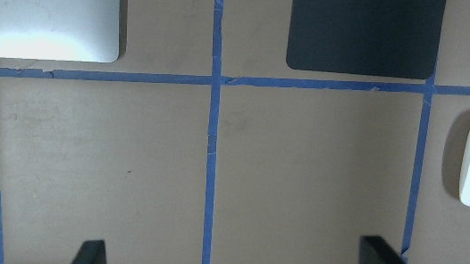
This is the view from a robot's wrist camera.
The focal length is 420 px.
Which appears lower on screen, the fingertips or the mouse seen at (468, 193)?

the fingertips

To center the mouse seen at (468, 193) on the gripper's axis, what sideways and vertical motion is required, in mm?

right: 295 and down: 86

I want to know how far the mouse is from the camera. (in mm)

472

